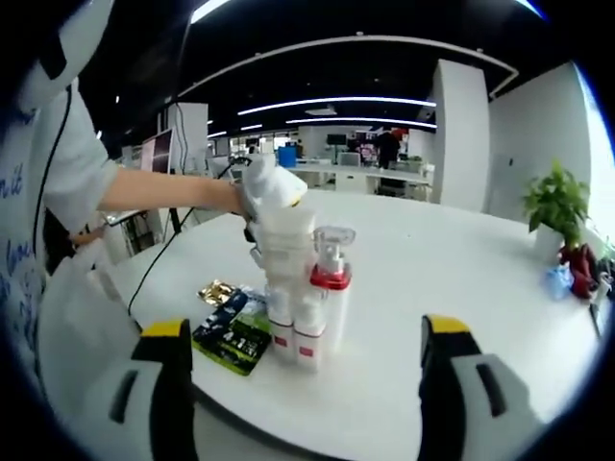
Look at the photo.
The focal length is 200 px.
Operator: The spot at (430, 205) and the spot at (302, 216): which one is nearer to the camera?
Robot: the spot at (302, 216)
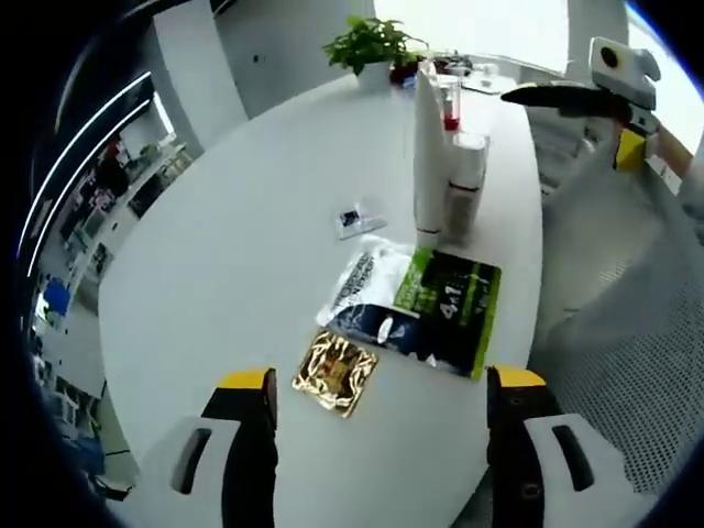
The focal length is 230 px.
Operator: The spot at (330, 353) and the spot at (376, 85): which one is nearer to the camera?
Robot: the spot at (330, 353)
